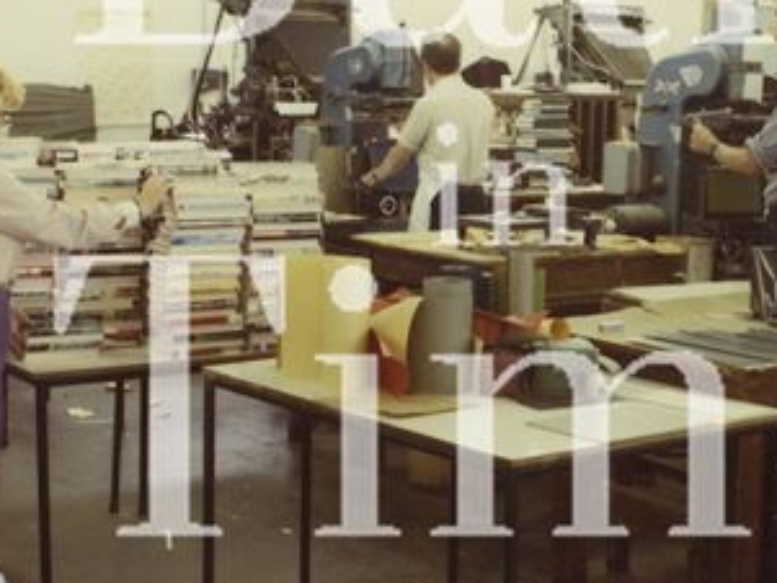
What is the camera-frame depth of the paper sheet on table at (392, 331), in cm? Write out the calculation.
Edges: (405, 295), (389, 358)
Actual size parallel to the image plane ≈ 14.2 cm
Size in the image = √((405 - 389)² + (358 - 295)²) = 65 px
Focal length ≈ 1610 px
Distance = focal length × actual size / size in the image = 1610 × 14.2 / 65 = 351.7 cm
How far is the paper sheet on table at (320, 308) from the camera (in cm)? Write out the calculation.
Edges: (315, 252), (316, 380)
Actual size parallel to the image plane ≈ 29.3 cm
Size in the image = √((316 - 315)² + (380 - 252)²) = 128 px
Distance = focal length × actual size / size in the image = 1610 × 29.3 / 128 = 368.5 cm
